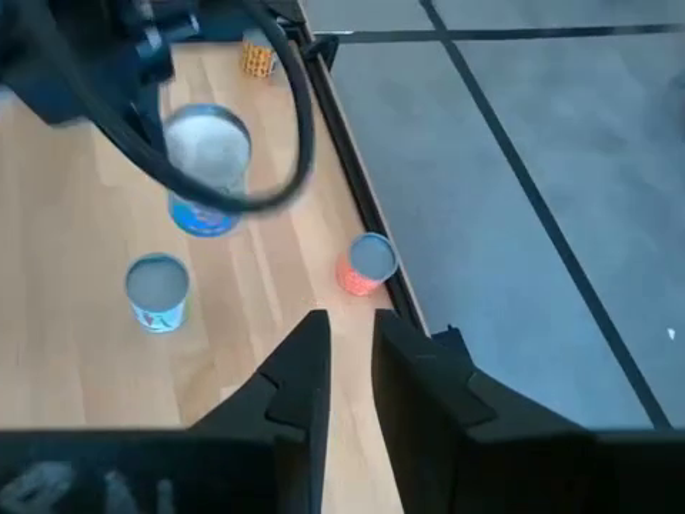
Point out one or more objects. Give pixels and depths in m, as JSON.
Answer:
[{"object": "orange can", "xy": [370, 264], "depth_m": 0.572}, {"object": "blue can", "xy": [204, 162], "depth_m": 0.322}, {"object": "grey-topped can", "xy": [159, 291], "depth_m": 0.456}]

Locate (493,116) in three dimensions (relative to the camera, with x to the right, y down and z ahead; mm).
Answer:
(683, -645, 2183)

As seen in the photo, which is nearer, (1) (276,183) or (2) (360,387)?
(2) (360,387)

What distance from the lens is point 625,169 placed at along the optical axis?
7.509 ft

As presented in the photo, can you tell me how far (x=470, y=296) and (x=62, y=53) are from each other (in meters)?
1.647

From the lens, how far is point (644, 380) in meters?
1.782

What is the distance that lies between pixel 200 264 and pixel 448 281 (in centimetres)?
127.5

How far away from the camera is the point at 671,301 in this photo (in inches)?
78.49

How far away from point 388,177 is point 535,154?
2.521ft

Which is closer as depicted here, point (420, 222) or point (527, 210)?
point (420, 222)

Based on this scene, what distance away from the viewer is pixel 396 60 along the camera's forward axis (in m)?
2.159

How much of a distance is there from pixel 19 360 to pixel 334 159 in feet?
1.578

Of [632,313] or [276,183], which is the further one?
[632,313]

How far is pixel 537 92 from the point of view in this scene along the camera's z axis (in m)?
2.370

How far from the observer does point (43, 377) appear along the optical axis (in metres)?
0.458

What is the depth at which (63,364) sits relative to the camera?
1.539 ft

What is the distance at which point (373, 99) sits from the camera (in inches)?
79.02

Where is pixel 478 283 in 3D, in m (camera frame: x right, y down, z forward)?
(0.494, 0.096, 1.750)
